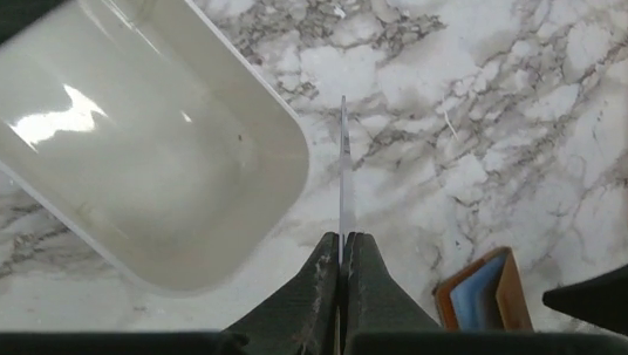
Depth reading at the spot at pixel (x=108, y=31) in cm? Answer in JSON.

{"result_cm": 28.2}

how much farther is the spot at pixel (x=431, y=277) compared to the spot at pixel (x=110, y=117)
Measure in cm. Answer in JSON.

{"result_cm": 9.7}

Give me the depth of the spot at pixel (x=468, y=166). Measure in cm. Answer in JSON.

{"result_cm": 39.4}

Depth estimate for the spot at pixel (x=393, y=209), please. Measure in cm. Answer in JSON.

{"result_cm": 36.6}

what depth is the spot at pixel (x=11, y=19) at
Measure in cm. Answer in JSON.

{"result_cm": 26.0}

Tell me the distance between the spot at pixel (x=11, y=19) and the spot at pixel (x=431, y=277). Measure in cm. Answer in JSON.

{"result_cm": 30.6}

